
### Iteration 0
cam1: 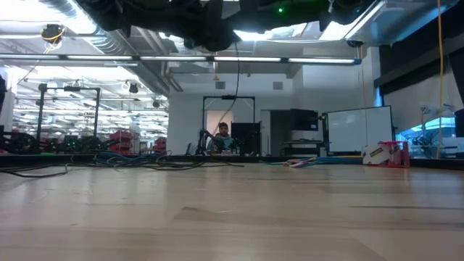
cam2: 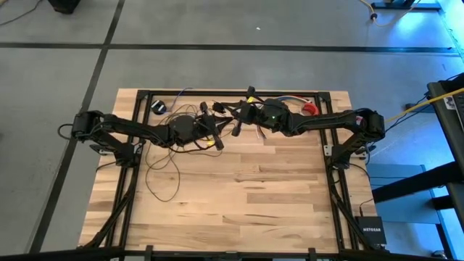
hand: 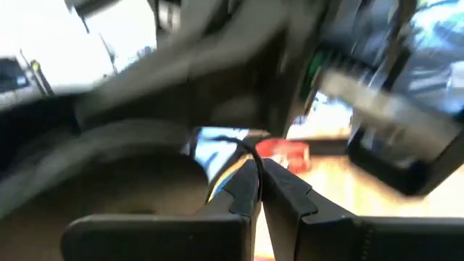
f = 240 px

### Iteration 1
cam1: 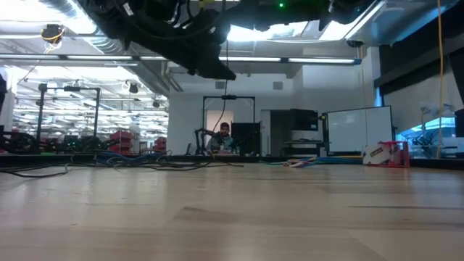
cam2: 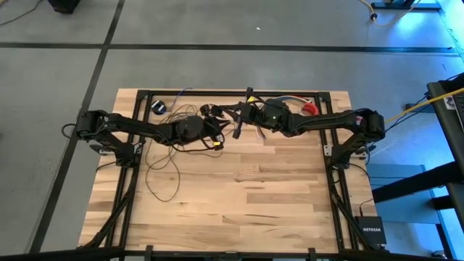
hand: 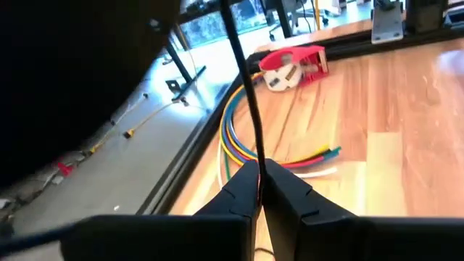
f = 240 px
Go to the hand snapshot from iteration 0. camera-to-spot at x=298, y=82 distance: 91 millimeters
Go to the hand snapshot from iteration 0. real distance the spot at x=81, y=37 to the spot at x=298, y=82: 4540 millimeters
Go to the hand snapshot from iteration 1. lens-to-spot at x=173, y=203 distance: 381 millimeters
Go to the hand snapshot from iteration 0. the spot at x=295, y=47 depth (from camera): 85 millimeters
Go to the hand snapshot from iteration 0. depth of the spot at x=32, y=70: 2486 millimeters
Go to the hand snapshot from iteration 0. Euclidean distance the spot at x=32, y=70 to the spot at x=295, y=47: 3304 millimeters
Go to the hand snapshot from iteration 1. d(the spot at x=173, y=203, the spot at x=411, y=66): 458 millimeters
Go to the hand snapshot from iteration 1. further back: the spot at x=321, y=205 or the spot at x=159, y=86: the spot at x=159, y=86
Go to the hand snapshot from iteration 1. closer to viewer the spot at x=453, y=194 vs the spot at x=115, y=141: the spot at x=453, y=194
